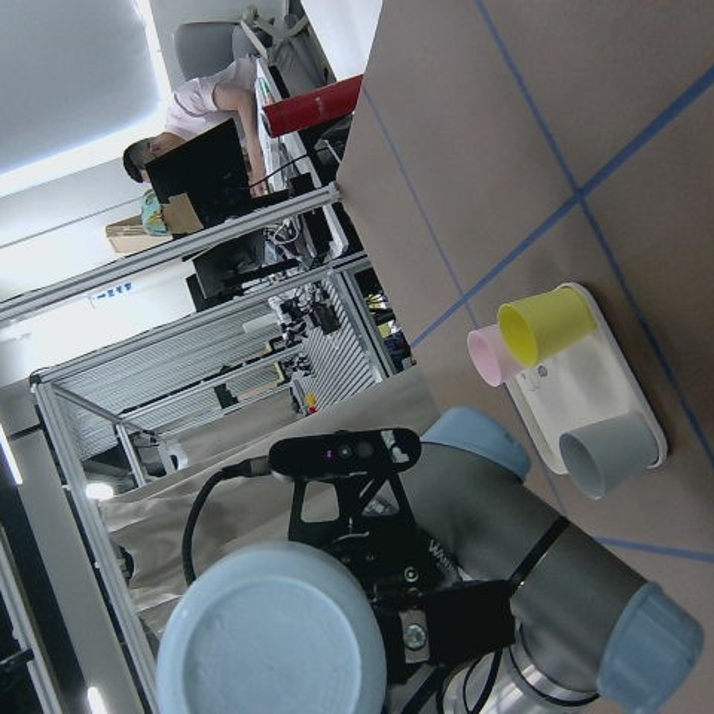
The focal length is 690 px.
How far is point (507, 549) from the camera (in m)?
0.520
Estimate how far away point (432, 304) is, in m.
1.240
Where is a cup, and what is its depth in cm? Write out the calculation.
Location: (545, 323)
Edge pixels: (505, 341), (585, 301)
Size in the image = √((585 − 505)² + (341 − 301)²) = 89 px
True size ≈ 9.7 cm
Depth = focal length × true size ÷ size in the image = 690 × 9.7 ÷ 89 = 75.2 cm
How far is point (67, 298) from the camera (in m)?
1.434
